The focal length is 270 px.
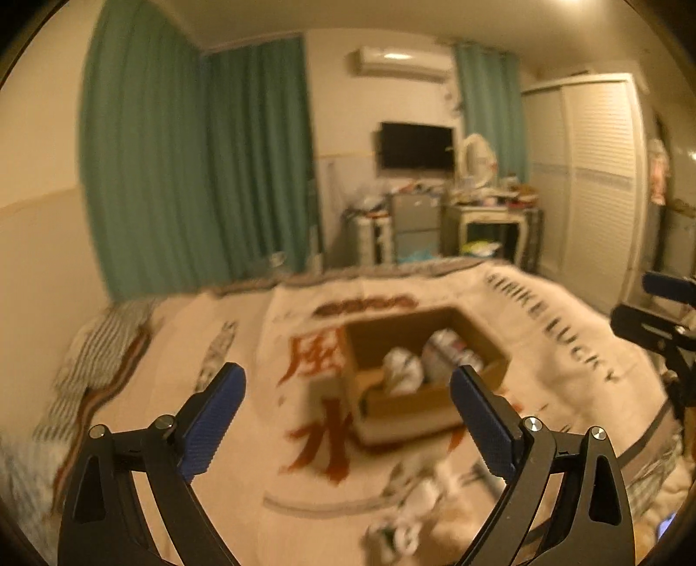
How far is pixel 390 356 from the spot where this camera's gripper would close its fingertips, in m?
0.289

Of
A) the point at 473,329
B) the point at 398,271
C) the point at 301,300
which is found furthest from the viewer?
the point at 398,271

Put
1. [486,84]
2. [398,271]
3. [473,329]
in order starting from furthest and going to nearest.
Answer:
[486,84]
[398,271]
[473,329]

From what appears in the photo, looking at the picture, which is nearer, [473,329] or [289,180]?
[473,329]

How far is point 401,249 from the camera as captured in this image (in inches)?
79.92

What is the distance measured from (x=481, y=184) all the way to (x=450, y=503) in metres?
2.597

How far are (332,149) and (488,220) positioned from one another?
1436 millimetres

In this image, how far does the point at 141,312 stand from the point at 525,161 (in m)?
3.255

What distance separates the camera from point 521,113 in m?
1.863

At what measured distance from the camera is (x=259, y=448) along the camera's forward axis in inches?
12.53

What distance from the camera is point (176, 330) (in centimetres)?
50.9

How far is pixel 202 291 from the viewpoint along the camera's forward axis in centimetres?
72.9

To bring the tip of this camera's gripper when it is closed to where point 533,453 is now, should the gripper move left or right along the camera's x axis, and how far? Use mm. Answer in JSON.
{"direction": "right", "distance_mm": 54}

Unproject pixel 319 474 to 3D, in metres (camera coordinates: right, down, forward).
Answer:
(-0.032, 0.237, 0.292)

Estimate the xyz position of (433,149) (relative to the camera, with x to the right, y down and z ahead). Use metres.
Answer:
(0.778, -1.258, 2.022)

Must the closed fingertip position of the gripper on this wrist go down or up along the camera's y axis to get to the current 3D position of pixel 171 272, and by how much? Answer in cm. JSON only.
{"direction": "up", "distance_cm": 14.9}

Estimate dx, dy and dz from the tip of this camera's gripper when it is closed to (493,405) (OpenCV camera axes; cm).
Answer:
(5.2, 0.4, -5.3)

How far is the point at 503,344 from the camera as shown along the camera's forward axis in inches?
18.16

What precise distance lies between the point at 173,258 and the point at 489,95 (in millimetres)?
2989

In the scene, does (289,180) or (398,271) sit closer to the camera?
(398,271)

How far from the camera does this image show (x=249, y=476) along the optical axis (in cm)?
26.3

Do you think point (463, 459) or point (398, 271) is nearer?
point (463, 459)

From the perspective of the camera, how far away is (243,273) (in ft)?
7.593

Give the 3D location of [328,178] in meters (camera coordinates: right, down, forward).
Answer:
(-0.131, -0.961, 2.112)

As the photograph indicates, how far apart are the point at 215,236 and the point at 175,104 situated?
3.769 feet

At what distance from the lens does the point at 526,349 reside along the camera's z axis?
0.426 metres

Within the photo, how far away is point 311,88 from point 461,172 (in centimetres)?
151.8
